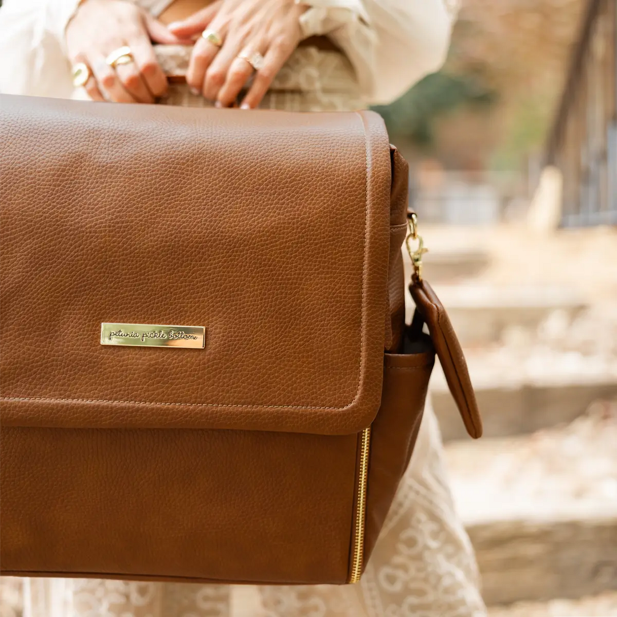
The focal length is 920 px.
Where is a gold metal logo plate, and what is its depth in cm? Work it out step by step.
Pixel: (152, 335)
Opposite edges: (100, 333), (204, 337)
Span in the image = √((204 − 100)² + (337 − 333)²) = 104 px
Real span ≈ 6.8 cm
Distance = focal length × real span / span in the image = 920 × 6.8 / 104 = 60.2 cm
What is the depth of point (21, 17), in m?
0.683
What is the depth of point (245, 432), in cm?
61.7
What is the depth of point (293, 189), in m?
0.609
